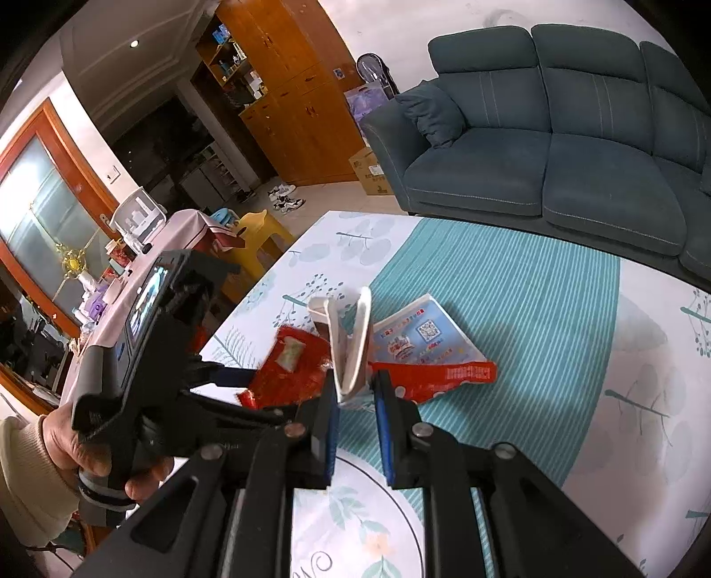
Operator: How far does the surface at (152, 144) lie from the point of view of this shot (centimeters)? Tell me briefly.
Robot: The range from the camera to the surface at (152, 144) is 256.8cm.
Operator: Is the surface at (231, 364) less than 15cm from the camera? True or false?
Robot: False.
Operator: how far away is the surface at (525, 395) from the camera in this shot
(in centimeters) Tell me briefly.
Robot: The camera is separated from the surface at (525, 395) by 14.7cm.
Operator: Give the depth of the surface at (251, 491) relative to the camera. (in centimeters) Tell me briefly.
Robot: Looking through the camera, the surface at (251, 491) is about 5.0cm away.
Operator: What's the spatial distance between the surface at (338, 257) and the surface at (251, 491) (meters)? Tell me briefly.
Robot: The distance from the surface at (338, 257) to the surface at (251, 491) is 0.298m.
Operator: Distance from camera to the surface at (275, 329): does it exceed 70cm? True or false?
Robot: False.
